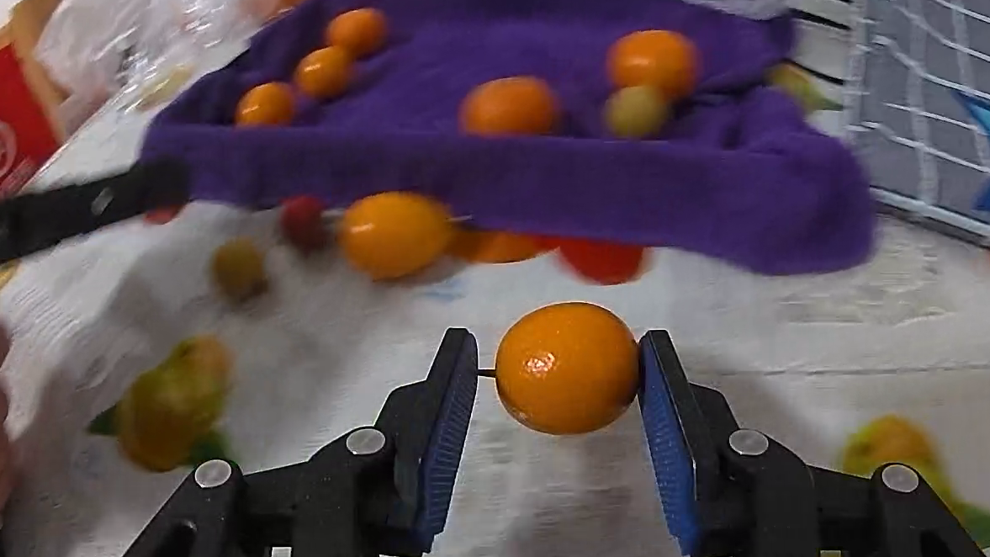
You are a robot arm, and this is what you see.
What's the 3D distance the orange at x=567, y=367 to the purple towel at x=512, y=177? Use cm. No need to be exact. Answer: 11
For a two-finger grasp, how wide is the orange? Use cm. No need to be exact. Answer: 3
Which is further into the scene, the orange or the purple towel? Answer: purple towel
